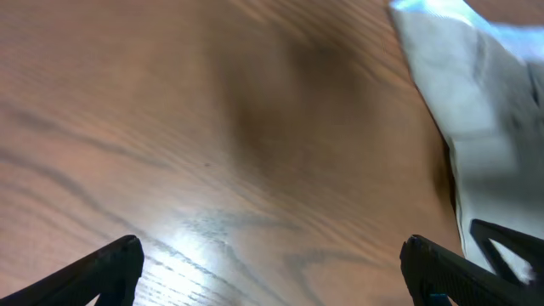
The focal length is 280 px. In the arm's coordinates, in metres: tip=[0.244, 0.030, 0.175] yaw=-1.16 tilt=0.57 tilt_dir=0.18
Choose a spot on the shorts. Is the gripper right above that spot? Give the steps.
Shorts: at (476, 94)
Going straight down, the gripper lands at: (245, 204)
Offset right in the picture ≈ 0.260 m
Offset up in the picture ≈ 0.124 m
Picture right, in the arm's axes = (cos(yaw), sin(yaw)) = (cos(-1.16), sin(-1.16)) = (0.399, -0.917)
Picture up, in the arm's axes = (-sin(yaw), cos(yaw)) = (0.917, 0.399)
Move = offset right × picture right + offset up × picture up = 0.260 × (0.399, -0.917) + 0.124 × (0.917, 0.399) = (0.217, -0.189) m
Target = tip + move = (0.244, 0.030) + (0.217, -0.189) = (0.461, -0.159) m
Length of the move = √(0.217² + (-0.189)²) = 0.288 m
Lined up (within 0.02 m)? 0.288 ≥ 0.02, so no
